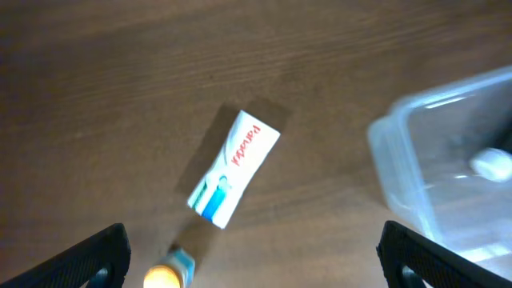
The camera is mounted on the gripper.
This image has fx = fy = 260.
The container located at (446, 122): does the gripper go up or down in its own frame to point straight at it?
In the end effector's frame, pointing straight at the container located at (446, 122) requires the gripper to move down.
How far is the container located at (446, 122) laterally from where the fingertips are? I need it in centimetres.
The off-center distance of the container located at (446, 122) from the gripper centerline is 21.7 cm to the right.
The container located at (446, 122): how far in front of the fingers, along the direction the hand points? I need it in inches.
Only counting the approach direction, the container located at (446, 122) is forward of the fingertip plane by 8.1 in.
